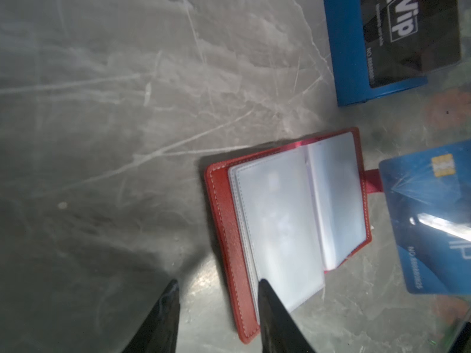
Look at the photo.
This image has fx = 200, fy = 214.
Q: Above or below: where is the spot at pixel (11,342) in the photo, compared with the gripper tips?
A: below
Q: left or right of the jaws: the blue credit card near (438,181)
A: right
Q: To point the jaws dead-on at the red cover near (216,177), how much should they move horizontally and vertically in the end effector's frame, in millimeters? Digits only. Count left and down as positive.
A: [4, -38]
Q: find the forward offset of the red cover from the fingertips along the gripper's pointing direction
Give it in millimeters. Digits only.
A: 37
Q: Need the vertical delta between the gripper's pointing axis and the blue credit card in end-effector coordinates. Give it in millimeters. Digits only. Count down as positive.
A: -27
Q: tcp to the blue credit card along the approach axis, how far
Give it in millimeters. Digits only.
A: 51
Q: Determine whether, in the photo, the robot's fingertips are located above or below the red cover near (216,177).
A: below
